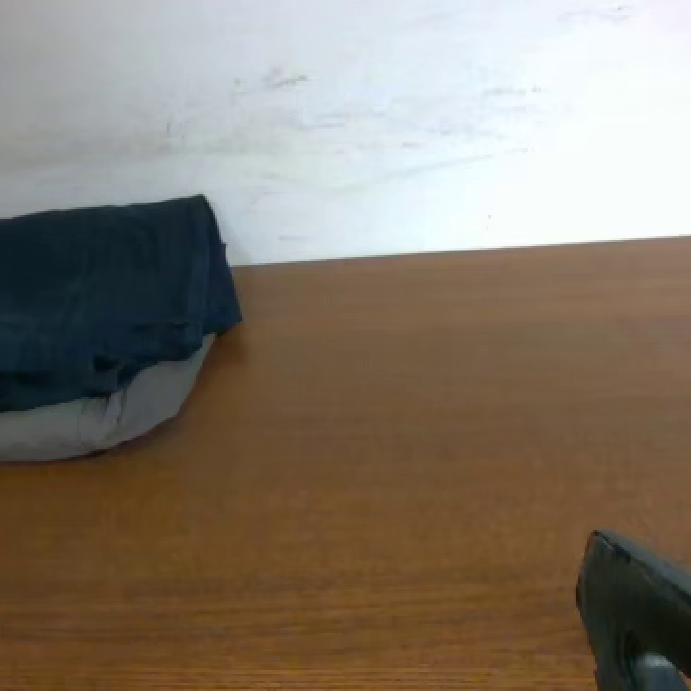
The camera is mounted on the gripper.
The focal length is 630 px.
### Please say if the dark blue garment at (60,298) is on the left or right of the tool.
left

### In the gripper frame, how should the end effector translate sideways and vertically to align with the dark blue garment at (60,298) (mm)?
left: 167mm; down: 101mm

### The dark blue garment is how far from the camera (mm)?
about 467mm

